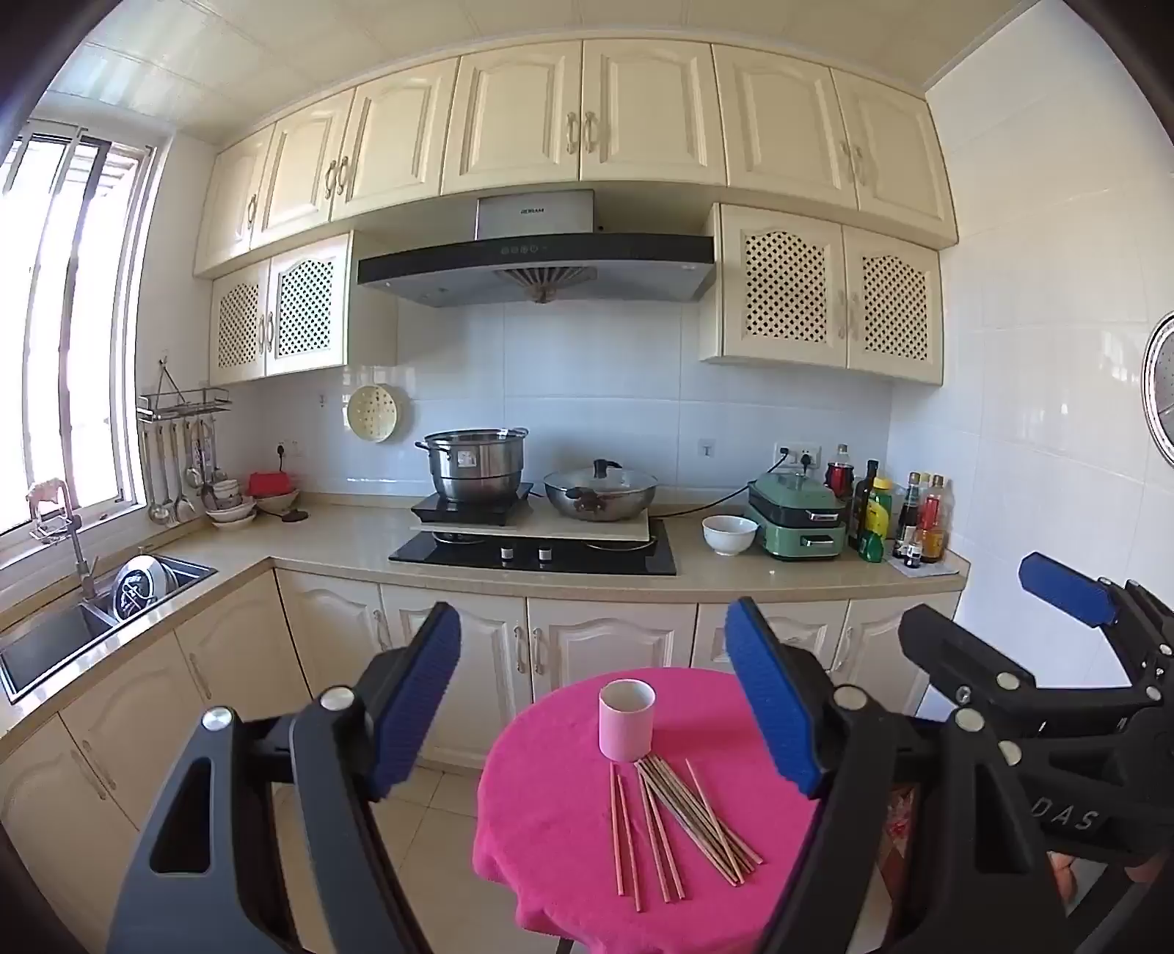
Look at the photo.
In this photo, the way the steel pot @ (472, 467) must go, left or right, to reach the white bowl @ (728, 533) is right.
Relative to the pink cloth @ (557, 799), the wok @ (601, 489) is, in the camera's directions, 3 inches right, 17 inches up and 26 inches forward.
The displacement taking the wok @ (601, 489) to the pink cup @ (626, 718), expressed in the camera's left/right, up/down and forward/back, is 1 inch right, 13 inches down and 24 inches back.
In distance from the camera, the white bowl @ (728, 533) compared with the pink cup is farther.
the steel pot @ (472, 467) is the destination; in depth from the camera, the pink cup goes farther
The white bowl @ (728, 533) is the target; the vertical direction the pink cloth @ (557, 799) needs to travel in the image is up.
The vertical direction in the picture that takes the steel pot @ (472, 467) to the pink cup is down.
